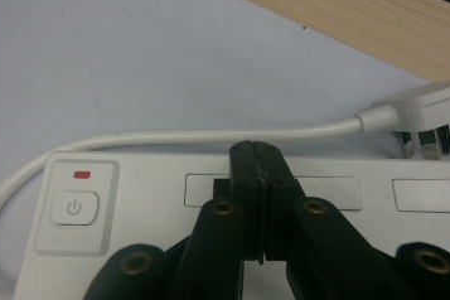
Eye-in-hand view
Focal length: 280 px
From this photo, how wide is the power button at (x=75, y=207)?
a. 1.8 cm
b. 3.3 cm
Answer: a
